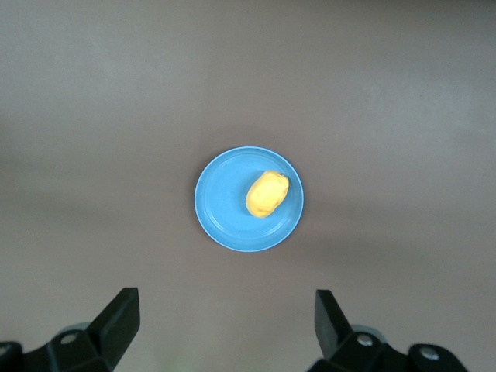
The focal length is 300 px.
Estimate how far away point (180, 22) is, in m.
0.507
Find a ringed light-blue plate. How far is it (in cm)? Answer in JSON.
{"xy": [226, 180], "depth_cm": 55.7}
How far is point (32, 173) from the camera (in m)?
0.549
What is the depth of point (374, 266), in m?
0.604
